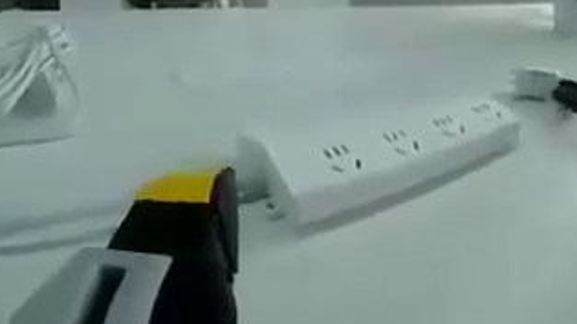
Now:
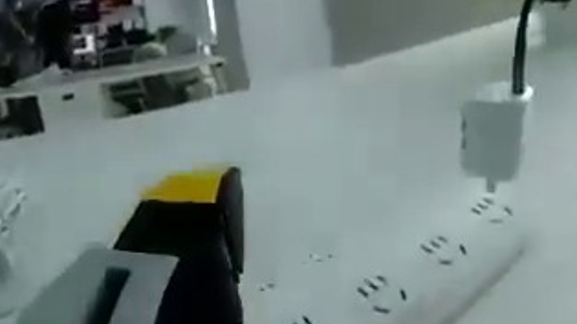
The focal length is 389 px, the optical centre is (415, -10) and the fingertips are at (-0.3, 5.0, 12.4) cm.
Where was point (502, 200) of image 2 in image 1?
[496, 108]
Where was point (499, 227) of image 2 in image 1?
[492, 123]
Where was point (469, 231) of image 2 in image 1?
[469, 119]
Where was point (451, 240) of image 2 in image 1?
[454, 121]
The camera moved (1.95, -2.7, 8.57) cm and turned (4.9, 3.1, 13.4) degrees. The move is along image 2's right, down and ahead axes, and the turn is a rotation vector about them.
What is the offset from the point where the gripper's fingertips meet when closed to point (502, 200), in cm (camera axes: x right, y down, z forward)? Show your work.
Same point in image 1: (496, 108)
Lens distortion: too large to triangulate
Depth ≈ 22.1 cm
Right of the camera ≈ 5.6 cm
Down from the camera ≈ 13.6 cm
From the fingertips = (right, down, depth) − fingertips = (5.6, 13.6, 22.1) − (-0.3, 5.0, 12.4) = (5.9, 8.6, 9.7) cm
Between the fingers? no
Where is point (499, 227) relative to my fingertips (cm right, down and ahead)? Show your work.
Same point in image 1: (492, 123)
Lens distortion: too large to triangulate
Depth ≈ 19.6 cm
Right of the camera ≈ 5.0 cm
Down from the camera ≈ 14.1 cm
From the fingertips = (right, down, depth) − fingertips = (5.0, 14.1, 19.6) − (-0.3, 5.0, 12.4) = (5.3, 9.1, 7.2) cm
Between the fingers? no
